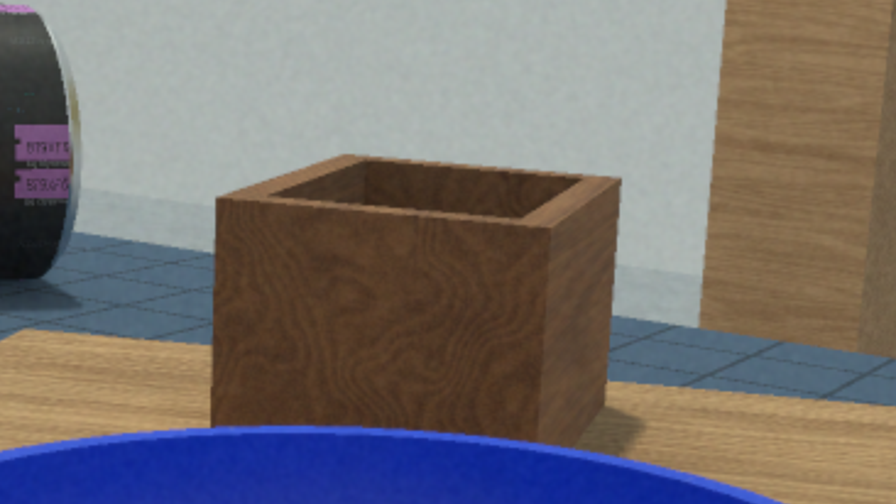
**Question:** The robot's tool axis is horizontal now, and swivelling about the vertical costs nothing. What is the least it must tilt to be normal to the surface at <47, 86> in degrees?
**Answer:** 30

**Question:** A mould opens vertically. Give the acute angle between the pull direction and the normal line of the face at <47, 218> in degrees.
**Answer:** 65

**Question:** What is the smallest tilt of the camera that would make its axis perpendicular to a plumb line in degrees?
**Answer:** 9

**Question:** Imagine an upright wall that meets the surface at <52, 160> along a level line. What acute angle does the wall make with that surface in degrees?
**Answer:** 1

